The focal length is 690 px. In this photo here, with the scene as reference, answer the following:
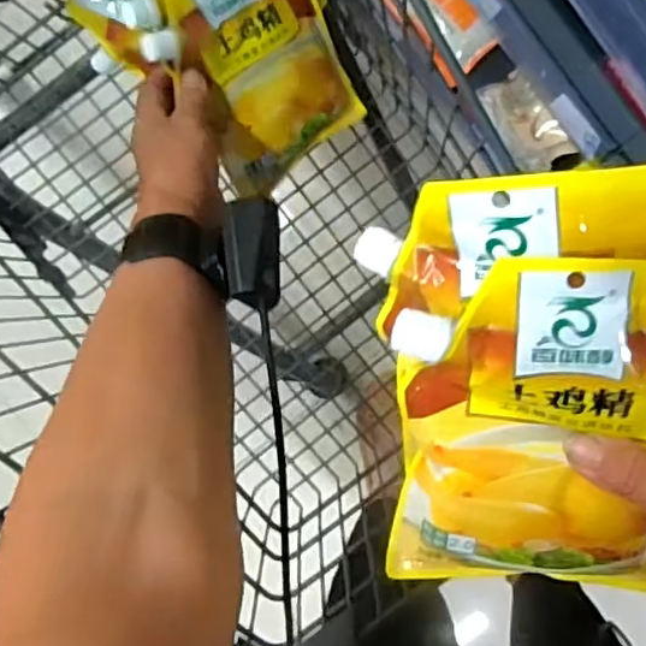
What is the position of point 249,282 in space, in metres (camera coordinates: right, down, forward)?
(-0.041, -0.026, 0.422)

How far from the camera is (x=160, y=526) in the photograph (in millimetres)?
313

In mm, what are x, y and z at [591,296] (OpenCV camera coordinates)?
(111, -11, 273)

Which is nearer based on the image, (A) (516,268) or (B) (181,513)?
(A) (516,268)

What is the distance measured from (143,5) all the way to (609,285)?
1.296 ft

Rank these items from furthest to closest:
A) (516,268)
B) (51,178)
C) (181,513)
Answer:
(51,178) → (181,513) → (516,268)

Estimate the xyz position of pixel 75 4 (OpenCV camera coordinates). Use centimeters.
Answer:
(-20.9, -27.6, 61.4)

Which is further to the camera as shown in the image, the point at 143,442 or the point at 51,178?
the point at 51,178

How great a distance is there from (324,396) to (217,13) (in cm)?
38.0

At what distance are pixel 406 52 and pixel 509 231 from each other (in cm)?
72.2

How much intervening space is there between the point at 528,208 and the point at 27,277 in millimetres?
556

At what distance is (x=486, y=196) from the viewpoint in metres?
0.284

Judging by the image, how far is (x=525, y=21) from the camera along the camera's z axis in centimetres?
66.3

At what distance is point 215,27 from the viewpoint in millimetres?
535

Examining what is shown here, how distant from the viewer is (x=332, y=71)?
62.0 cm

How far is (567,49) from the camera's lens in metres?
0.662

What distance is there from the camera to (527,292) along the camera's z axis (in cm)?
27.7

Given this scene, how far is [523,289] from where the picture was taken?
0.907ft

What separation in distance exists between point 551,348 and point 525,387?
0.090ft

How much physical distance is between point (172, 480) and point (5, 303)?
0.385m

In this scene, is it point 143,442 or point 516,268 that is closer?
point 516,268

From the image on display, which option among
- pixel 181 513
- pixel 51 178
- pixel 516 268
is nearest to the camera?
pixel 516 268

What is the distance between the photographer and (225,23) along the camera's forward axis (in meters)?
0.538
